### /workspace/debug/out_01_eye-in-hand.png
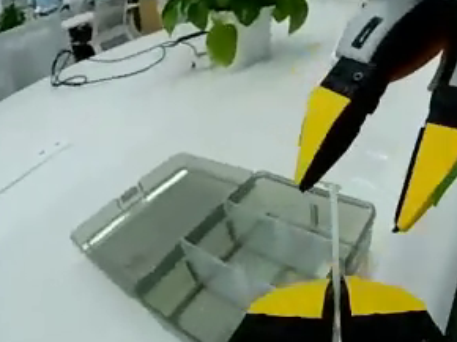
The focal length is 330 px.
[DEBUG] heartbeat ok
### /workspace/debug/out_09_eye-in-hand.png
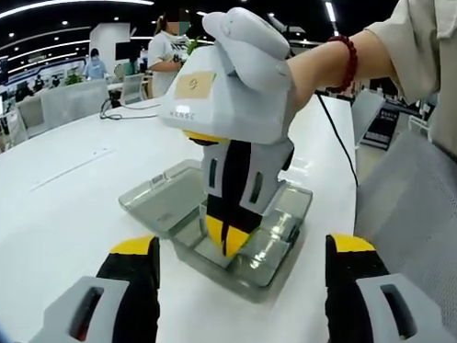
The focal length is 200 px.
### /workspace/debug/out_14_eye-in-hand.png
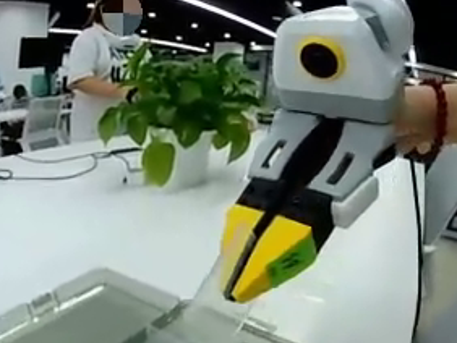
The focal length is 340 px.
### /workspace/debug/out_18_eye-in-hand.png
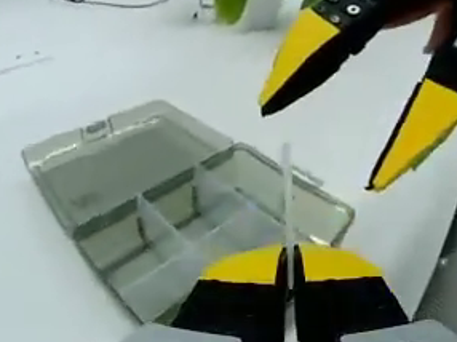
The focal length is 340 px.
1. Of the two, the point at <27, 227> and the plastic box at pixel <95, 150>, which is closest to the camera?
The point at <27, 227>
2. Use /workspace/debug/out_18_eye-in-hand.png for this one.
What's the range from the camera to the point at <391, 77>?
22.1 inches
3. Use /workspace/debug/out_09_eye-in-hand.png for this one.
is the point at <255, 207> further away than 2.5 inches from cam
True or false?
True
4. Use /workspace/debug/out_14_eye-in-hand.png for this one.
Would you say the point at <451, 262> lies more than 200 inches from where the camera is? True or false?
False
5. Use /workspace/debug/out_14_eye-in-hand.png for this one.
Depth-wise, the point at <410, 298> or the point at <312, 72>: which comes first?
The point at <312, 72>
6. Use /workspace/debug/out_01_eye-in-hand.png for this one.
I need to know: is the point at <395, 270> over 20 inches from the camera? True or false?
False
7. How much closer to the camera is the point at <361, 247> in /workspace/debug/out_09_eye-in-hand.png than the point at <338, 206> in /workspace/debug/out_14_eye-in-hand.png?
3.1 inches
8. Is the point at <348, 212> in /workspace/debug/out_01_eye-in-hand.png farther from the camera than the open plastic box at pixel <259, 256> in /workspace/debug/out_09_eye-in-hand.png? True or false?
True
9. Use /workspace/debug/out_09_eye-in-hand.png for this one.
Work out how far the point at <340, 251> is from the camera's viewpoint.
3.4 inches
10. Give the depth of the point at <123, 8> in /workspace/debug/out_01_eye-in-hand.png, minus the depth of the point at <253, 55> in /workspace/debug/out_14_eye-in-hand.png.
-112.9 inches
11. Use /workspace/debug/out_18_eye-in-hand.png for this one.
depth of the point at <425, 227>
11.1 inches
